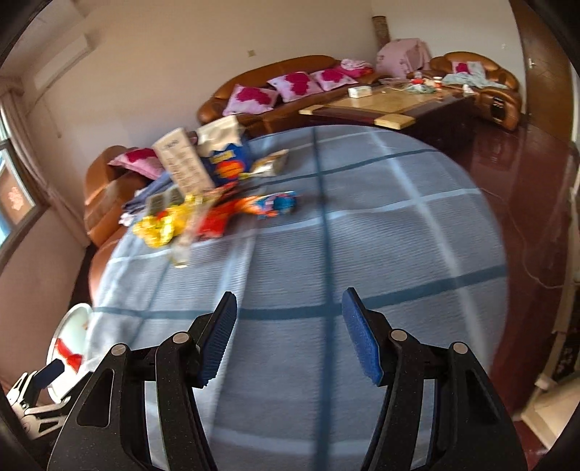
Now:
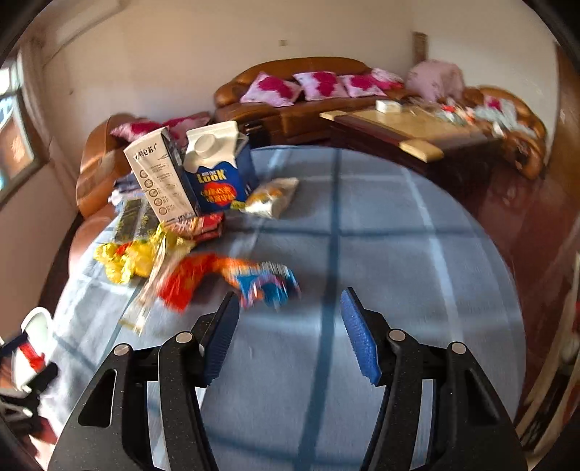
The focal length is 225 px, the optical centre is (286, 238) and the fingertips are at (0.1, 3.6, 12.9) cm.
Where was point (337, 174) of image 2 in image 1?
[316, 140]
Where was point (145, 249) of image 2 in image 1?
[183, 207]
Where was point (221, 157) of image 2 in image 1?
[228, 140]
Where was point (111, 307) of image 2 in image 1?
[152, 266]
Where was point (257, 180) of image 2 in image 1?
[256, 158]
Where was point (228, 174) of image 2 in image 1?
[235, 152]
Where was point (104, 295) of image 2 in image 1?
[144, 262]
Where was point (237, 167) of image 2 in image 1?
[242, 146]
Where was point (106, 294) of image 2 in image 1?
[146, 261]
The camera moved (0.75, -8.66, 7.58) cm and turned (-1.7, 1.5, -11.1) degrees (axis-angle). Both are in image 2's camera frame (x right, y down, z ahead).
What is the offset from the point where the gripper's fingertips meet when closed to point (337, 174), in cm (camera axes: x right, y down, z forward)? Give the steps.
Same point in image 1: (316, 140)
Lens distortion: too large to triangulate
Depth ≈ 30.6 cm
Right of the camera ≈ 7.2 cm
Down from the camera ≈ -9.1 cm
From the fingertips = (right, down, depth) - fingertips = (7.2, -9.1, 30.6) - (0.1, 3.6, 12.9) = (7.1, -12.7, 17.7) cm
Between the fingers? no
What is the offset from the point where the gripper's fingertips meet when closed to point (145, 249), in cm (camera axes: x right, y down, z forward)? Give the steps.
Same point in image 1: (183, 207)
Lens distortion: too large to triangulate
Depth ≈ 19.3 cm
Right of the camera ≈ -14.1 cm
Down from the camera ≈ 1.1 cm
From the fingertips = (right, down, depth) - fingertips = (-14.1, 1.1, 19.3) - (0.1, 3.6, 12.9) = (-14.2, -2.5, 6.4) cm
Between the fingers? no
